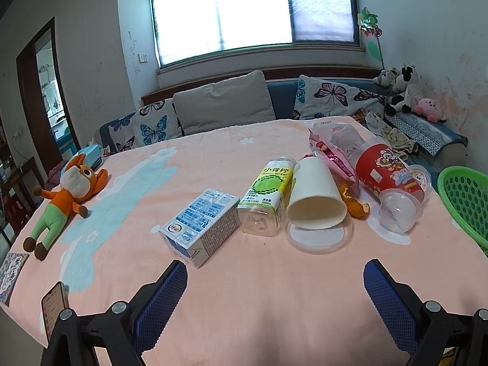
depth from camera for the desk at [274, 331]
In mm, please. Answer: 186 mm.
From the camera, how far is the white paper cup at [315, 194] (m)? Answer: 0.244 m.
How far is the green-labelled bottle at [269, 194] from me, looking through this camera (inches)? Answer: 11.5 in.
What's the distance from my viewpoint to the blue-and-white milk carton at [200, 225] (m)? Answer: 0.264 m.
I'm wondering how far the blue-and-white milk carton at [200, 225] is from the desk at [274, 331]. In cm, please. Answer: 15.5 cm.
